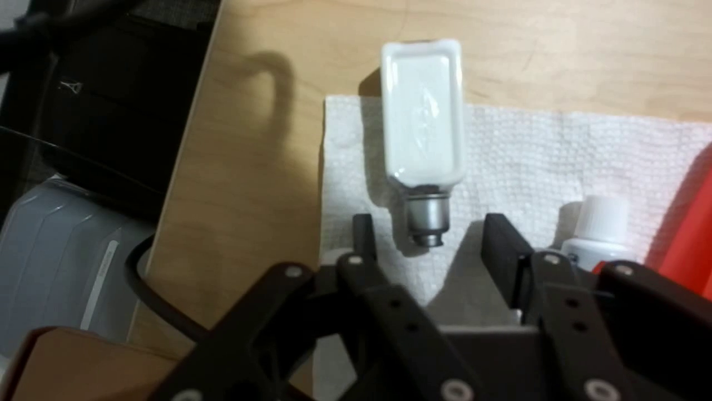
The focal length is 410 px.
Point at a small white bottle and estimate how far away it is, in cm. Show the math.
Pixel: (594, 247)
Endpoints: (590, 195), (599, 262)
Size in the image = sqrt((599 - 590)^2 + (262 - 195)^2) = 68 px
Actual size ≈ 2.6 cm
Depth = focal length * actual size / size in the image = 410 * 2.6 / 68 = 15.7 cm
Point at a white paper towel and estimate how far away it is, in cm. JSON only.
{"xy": [549, 157], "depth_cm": 17.3}
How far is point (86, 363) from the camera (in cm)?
16.2
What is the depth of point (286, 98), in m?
0.182
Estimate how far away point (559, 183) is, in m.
0.173
